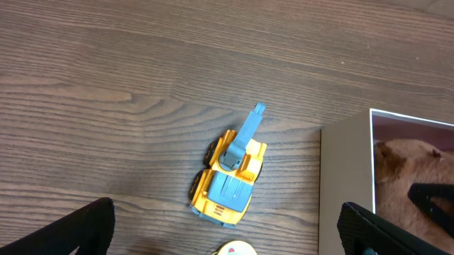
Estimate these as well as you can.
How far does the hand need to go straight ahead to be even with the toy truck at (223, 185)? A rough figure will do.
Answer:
4 inches
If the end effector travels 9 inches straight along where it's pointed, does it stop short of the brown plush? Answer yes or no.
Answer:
no
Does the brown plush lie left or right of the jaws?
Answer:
right
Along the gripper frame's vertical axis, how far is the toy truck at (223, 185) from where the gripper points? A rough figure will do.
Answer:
down by 3 inches
